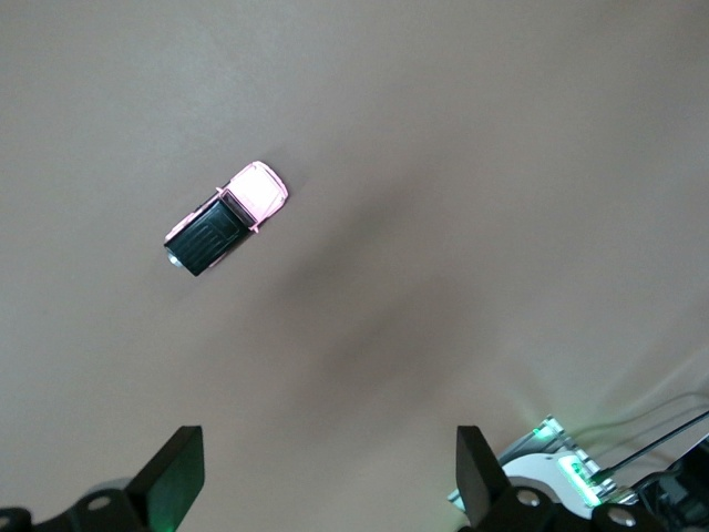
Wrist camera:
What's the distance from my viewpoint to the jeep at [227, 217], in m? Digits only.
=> 0.404
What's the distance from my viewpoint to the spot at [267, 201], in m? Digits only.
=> 0.428
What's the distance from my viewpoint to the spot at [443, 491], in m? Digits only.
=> 0.621
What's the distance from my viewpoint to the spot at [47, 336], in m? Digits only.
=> 0.449
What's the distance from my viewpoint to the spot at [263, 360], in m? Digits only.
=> 0.504
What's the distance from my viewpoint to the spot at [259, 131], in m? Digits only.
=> 0.428
